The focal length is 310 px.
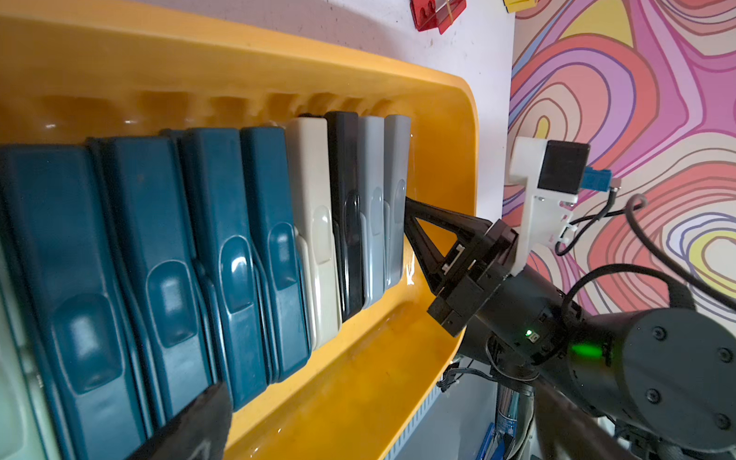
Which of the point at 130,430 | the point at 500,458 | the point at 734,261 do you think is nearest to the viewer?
the point at 130,430

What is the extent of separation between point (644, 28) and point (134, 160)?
712 millimetres

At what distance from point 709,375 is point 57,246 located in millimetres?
275

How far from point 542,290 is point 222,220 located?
0.724 feet

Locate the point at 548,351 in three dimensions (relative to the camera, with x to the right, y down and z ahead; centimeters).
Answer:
(12.9, 8.1, 22.1)

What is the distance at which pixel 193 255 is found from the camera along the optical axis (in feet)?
0.474

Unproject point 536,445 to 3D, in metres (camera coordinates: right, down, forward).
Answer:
(0.634, 0.757, 1.163)

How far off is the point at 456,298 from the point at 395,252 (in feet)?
0.209

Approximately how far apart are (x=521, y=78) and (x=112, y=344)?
28.28 inches

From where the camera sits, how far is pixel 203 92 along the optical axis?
14.0cm

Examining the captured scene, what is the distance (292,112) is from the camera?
18.9 cm

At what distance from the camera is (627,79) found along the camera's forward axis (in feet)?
1.696

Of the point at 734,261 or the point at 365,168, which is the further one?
the point at 734,261

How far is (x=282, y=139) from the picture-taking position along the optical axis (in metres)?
0.167

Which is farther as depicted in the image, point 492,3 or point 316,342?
point 492,3

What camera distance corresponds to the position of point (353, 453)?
0.225 m

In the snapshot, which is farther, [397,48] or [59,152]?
[397,48]

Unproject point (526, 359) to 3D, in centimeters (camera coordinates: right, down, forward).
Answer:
(11.9, 9.1, 23.2)

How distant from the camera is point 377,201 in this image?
0.234m

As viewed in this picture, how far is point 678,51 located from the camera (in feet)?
1.547

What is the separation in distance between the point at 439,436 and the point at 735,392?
44.4cm

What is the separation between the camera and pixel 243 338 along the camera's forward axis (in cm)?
16.5

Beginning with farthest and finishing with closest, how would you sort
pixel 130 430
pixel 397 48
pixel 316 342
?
1. pixel 397 48
2. pixel 316 342
3. pixel 130 430
